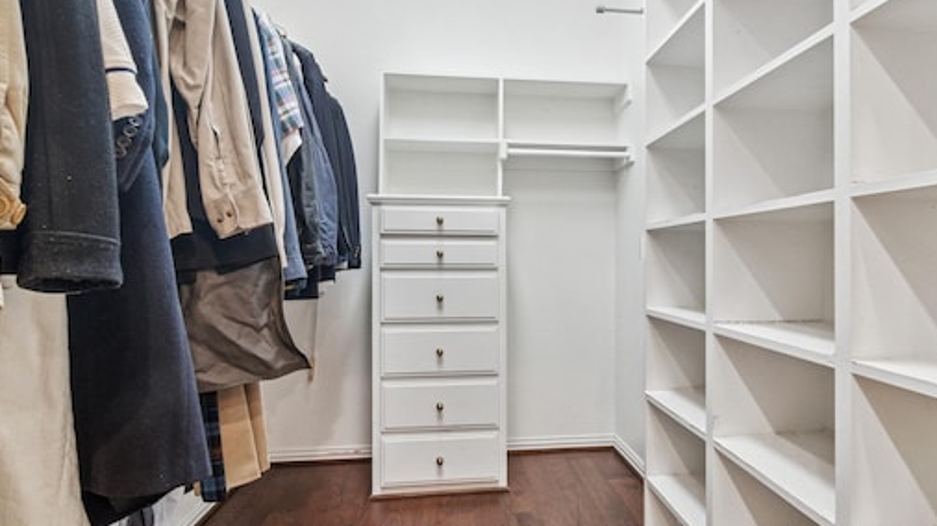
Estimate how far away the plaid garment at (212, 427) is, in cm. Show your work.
Endpoints: (205, 393), (214, 503)
True span ≈ 21.8 cm
Apparent span = sqrt((214 - 205)^2 + (503 - 393)^2) = 110 px
Focal length ≈ 500 px
Depth = focal length * true span / apparent span = 500 * 21.8 / 110 = 99.1 cm
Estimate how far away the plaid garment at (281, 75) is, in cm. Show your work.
Endpoints: (262, 11), (292, 156)
True span ≈ 36.3 cm
Apparent span = sqrt((292 - 262)^2 + (156 - 11)^2) = 148 px
Depth = focal length * true span / apparent span = 500 * 36.3 / 148 = 122.6 cm
